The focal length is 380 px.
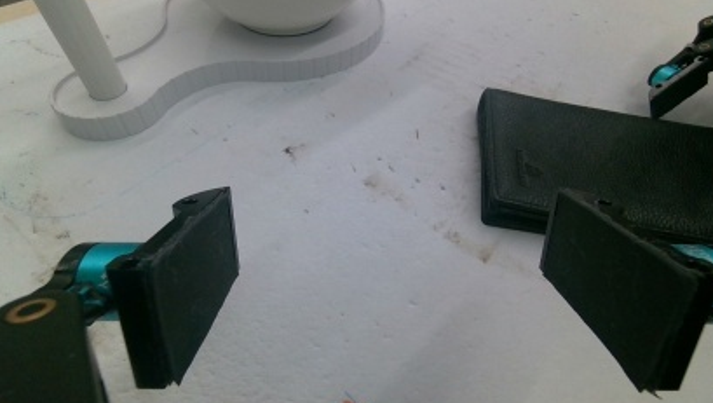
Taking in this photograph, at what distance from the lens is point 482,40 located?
1.034 ft

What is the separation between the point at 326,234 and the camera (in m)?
0.18

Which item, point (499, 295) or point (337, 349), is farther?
point (499, 295)

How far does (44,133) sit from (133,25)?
0.11 m

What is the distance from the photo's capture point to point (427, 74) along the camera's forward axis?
0.911 feet

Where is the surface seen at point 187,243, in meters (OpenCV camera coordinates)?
(-0.035, 0.009, 0.077)

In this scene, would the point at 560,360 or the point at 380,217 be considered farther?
the point at 380,217

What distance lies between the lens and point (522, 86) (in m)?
0.28

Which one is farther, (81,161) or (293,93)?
(293,93)

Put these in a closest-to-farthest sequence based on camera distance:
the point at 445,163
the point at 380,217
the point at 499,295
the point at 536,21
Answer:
the point at 499,295
the point at 380,217
the point at 445,163
the point at 536,21

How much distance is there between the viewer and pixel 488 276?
0.18 meters

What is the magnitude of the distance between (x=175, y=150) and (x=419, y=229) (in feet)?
0.46

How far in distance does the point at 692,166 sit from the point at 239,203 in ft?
0.81

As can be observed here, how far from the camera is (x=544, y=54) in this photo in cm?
31.0

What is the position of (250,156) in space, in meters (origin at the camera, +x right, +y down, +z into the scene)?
(-0.060, -0.026, 0.213)

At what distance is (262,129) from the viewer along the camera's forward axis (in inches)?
8.94

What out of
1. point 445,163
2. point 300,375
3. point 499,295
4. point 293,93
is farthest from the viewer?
point 293,93

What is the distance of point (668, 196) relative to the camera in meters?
0.19

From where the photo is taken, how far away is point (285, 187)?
201mm

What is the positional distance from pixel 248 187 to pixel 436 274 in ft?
0.35

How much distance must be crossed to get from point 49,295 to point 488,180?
0.586ft

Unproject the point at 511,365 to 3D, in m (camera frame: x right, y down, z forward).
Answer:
(0.063, 0.067, 0.153)

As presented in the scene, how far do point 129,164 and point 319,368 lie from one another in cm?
14.8
